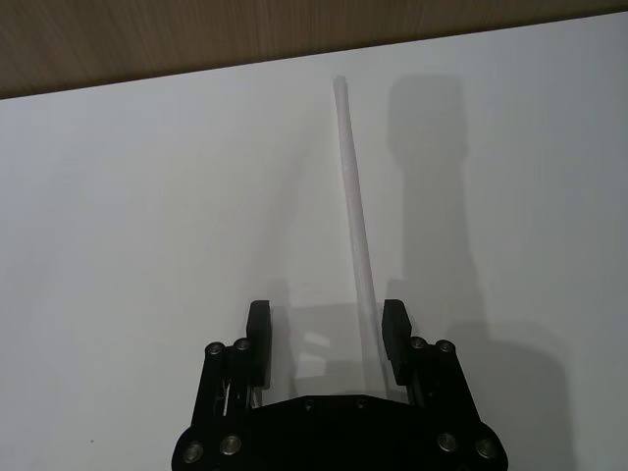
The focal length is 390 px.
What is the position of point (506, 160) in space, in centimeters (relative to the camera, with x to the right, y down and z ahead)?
(12.1, -4.8, 23.9)

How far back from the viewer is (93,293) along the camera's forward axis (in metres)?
0.188

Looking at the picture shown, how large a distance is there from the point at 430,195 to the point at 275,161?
3.72 inches

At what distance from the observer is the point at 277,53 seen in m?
0.290

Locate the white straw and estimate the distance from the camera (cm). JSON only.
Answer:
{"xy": [353, 206], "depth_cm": 21.9}

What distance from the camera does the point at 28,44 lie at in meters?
0.242

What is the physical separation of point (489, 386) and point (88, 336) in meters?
0.182

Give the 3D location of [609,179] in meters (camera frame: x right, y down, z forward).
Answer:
(0.180, -0.035, 0.232)

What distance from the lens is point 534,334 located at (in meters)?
0.179

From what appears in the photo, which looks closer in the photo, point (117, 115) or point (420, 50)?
point (117, 115)

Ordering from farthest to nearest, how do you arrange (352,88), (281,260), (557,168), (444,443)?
(352,88) > (557,168) > (281,260) > (444,443)

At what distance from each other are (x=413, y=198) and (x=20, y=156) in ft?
0.791

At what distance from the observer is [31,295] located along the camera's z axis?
0.188 metres

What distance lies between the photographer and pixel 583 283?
19.4 cm

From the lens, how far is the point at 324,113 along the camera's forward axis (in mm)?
260

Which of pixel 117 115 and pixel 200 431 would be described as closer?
pixel 200 431

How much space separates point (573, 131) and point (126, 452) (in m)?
0.309

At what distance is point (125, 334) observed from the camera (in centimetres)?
17.8
